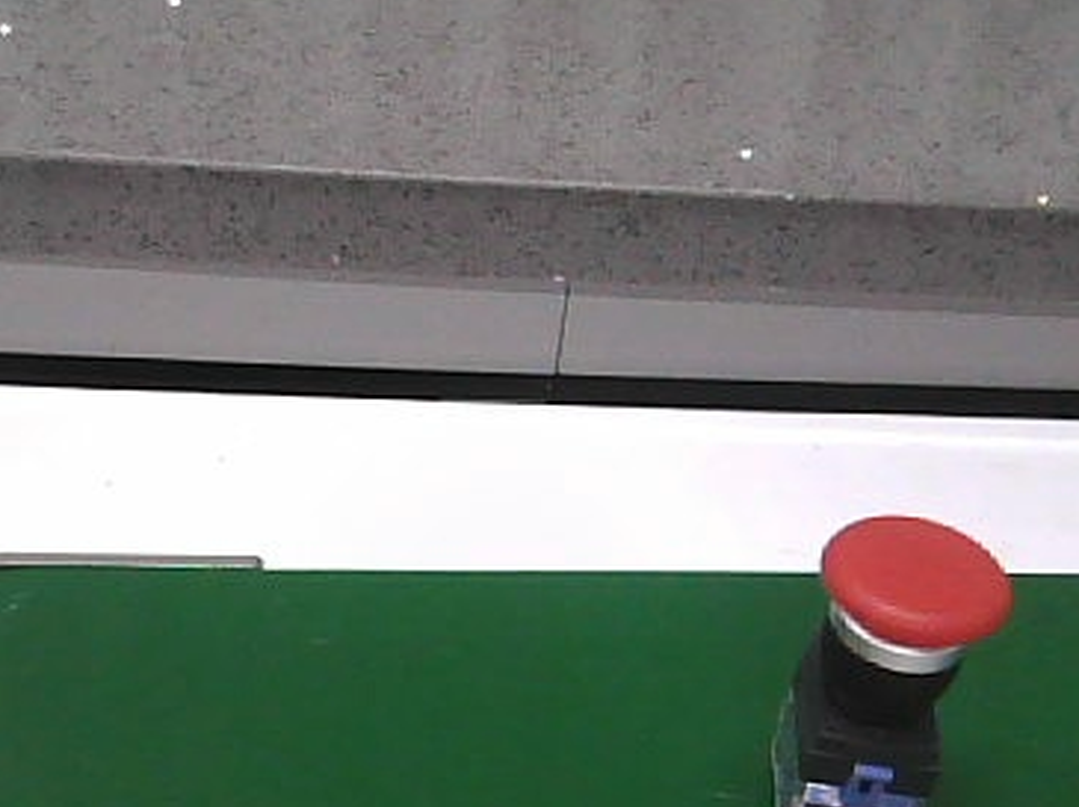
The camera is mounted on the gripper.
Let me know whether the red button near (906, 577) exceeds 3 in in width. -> No
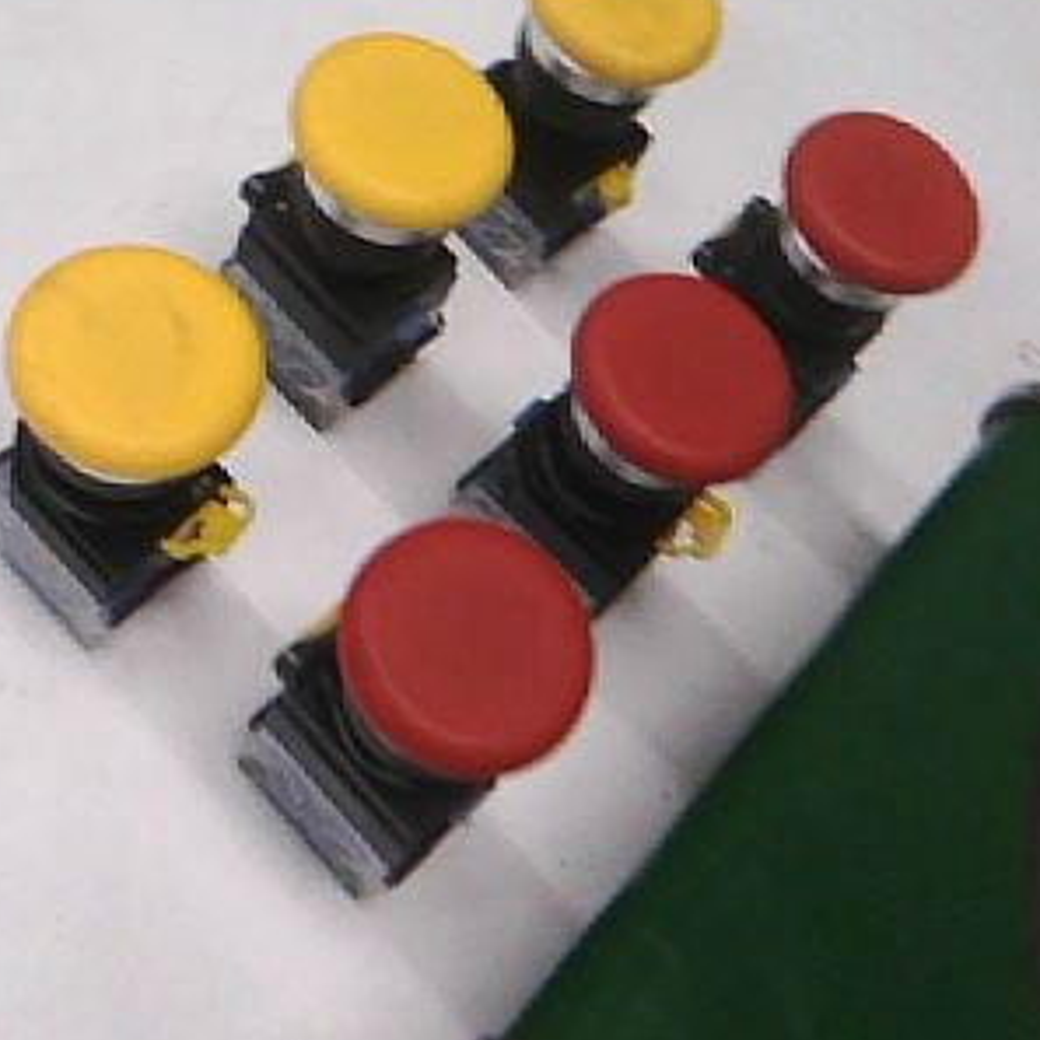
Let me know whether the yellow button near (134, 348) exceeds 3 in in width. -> No
